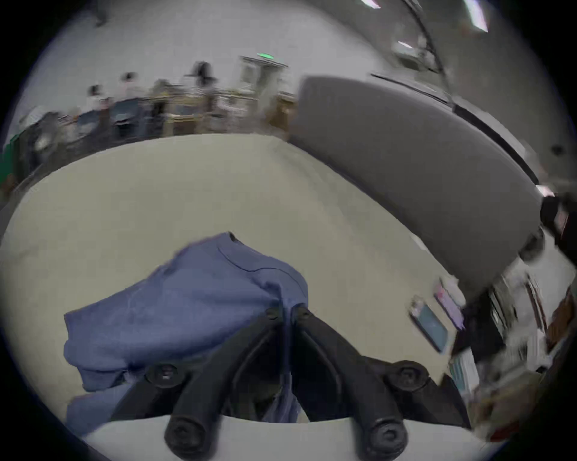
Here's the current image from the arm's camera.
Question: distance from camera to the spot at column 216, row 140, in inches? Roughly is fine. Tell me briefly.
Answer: The spot at column 216, row 140 lies at roughly 31 inches from the camera.

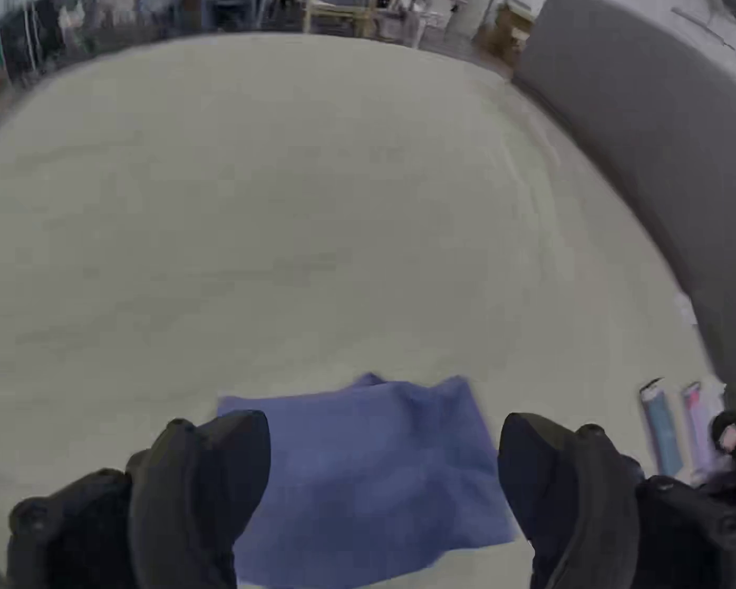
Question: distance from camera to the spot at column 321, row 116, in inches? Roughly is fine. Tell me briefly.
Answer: The spot at column 321, row 116 lies at roughly 19 inches from the camera.

